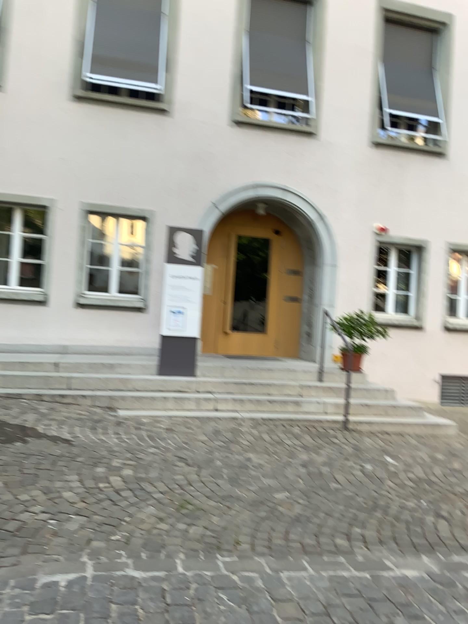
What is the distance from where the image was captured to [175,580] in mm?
2553

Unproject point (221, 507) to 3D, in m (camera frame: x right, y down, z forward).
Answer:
(-0.08, 1.38, 3.56)

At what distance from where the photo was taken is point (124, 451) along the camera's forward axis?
4543mm

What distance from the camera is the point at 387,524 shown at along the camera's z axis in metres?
3.50

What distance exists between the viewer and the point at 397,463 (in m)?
4.80

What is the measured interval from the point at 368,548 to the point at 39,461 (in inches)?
99.3

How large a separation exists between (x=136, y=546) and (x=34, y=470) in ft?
4.36

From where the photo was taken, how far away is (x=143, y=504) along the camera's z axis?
3484 mm

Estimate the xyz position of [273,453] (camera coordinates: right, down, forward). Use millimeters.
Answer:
(372, 1378, 4828)

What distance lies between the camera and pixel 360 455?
4.91 metres

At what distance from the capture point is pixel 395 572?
111 inches

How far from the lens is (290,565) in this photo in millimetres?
2811

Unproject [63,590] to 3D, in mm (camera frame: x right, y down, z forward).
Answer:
(-780, 1309, 2387)

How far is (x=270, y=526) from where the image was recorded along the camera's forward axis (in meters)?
3.31
